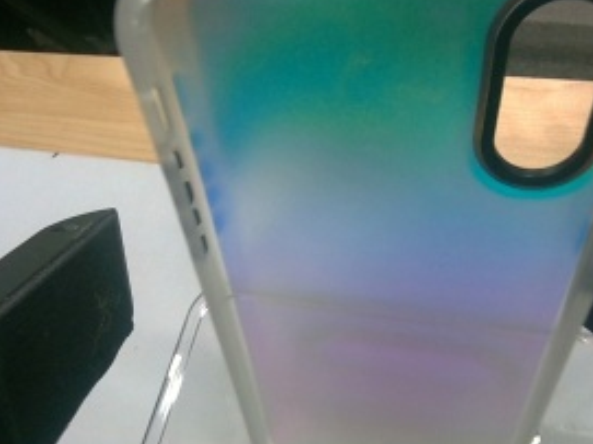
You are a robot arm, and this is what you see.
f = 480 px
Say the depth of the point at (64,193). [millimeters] 246 millimeters
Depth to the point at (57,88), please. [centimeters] 33.3 centimeters
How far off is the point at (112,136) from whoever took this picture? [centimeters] 29.5 centimeters
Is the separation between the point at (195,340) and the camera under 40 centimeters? Yes
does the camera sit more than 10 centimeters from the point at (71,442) Yes
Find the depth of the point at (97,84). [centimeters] 32.7 centimeters
